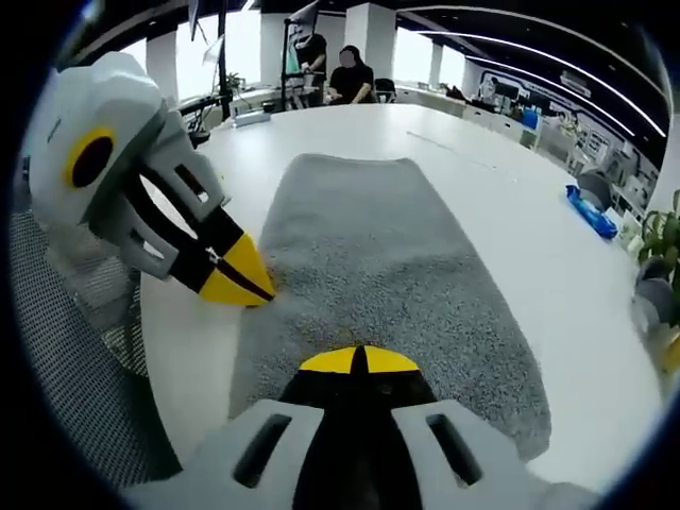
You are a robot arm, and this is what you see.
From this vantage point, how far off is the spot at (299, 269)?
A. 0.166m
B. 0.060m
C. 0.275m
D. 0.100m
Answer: A
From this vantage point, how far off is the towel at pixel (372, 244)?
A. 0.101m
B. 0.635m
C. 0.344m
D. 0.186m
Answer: D
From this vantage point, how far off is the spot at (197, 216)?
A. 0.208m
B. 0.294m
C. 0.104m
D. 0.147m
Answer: C
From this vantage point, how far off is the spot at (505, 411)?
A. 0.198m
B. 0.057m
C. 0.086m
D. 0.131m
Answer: C
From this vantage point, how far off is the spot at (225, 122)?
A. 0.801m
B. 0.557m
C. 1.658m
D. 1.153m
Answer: B
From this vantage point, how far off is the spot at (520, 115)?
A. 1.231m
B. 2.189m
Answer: B
